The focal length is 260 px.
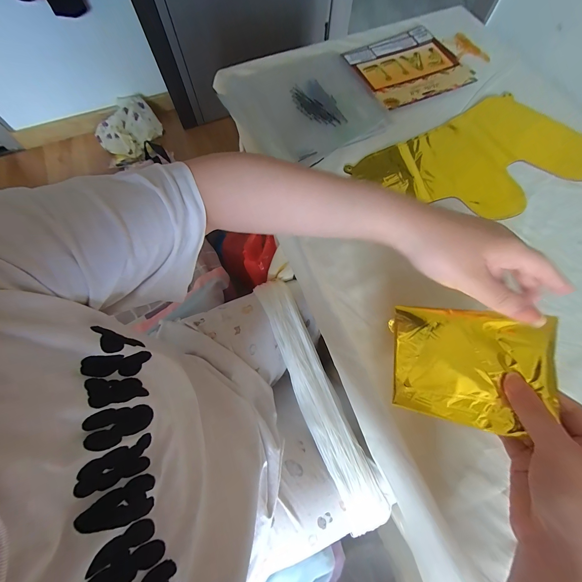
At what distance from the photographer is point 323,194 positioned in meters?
0.235

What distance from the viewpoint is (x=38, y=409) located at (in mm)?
180

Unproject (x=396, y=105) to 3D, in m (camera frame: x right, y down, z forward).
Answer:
(0.184, -0.326, 0.462)

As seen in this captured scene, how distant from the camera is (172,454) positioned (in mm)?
275

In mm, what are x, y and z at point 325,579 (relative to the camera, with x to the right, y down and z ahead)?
(66, 549, 502)

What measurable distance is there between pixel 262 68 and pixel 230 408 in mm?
631

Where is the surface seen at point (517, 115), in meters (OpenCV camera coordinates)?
(0.393, -0.305, 0.457)

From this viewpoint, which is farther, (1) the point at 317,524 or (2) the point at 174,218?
(1) the point at 317,524

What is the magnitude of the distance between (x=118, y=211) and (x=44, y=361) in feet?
0.440

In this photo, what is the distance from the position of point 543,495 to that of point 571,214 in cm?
40.8

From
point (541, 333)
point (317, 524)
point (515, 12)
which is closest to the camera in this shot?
point (541, 333)

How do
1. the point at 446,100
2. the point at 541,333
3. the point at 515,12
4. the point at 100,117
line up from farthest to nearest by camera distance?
the point at 100,117 → the point at 515,12 → the point at 446,100 → the point at 541,333

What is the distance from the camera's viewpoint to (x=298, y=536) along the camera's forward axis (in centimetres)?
41.9

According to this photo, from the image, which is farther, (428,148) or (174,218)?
(428,148)

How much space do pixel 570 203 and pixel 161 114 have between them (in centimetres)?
195.0

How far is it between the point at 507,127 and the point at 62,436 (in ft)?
2.310

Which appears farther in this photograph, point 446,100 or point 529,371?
point 446,100

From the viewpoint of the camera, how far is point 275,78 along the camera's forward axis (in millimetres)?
523

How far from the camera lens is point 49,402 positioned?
0.614ft

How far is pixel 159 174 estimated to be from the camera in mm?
269

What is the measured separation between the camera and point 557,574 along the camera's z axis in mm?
162

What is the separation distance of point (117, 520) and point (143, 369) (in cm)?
13.0

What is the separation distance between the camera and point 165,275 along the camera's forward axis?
305 mm
